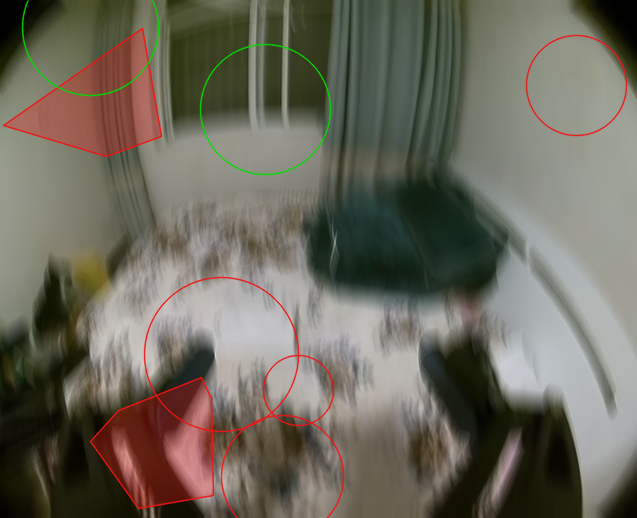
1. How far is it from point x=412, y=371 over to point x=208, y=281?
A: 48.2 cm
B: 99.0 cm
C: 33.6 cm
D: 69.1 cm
B
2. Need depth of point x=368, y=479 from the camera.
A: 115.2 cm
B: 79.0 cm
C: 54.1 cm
C
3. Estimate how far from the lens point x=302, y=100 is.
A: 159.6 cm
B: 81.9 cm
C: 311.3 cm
A
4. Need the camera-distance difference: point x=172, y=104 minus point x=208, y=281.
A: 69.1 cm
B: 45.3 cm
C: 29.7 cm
B
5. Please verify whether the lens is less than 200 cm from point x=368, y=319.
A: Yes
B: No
A
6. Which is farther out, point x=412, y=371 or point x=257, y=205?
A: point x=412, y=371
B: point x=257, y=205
B
